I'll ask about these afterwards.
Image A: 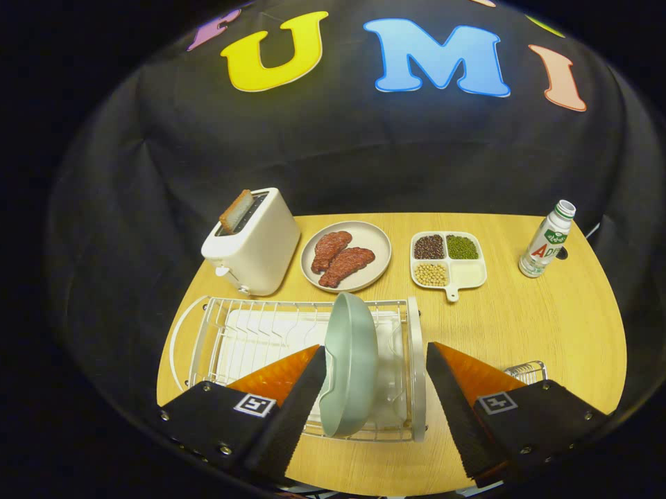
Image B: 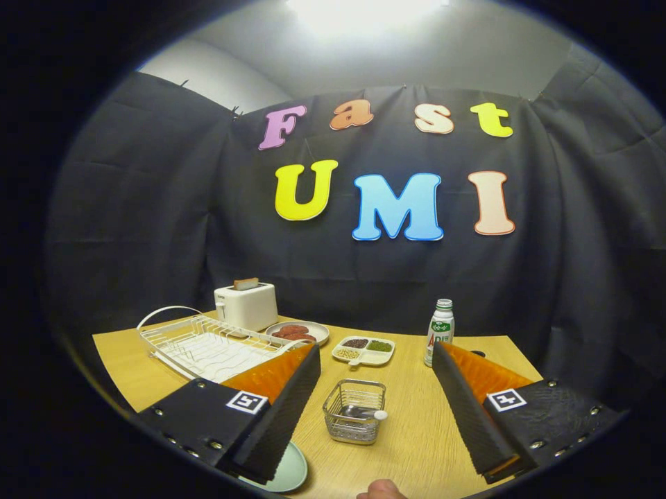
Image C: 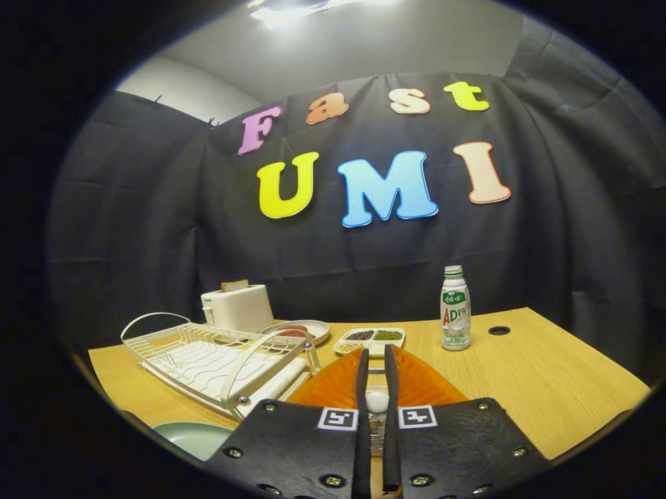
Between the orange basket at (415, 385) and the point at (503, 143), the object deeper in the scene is the point at (503, 143).
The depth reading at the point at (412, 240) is 0.724 metres.
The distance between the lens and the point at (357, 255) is 0.789 metres.
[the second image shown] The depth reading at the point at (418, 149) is 0.790 metres.
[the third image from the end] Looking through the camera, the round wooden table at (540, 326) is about 0.258 metres away.
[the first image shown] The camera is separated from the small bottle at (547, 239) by 0.262 metres.
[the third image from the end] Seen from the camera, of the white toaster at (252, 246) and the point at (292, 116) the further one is the point at (292, 116).
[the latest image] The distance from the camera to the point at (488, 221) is 0.622 metres.
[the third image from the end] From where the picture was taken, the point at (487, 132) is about 0.405 metres away.
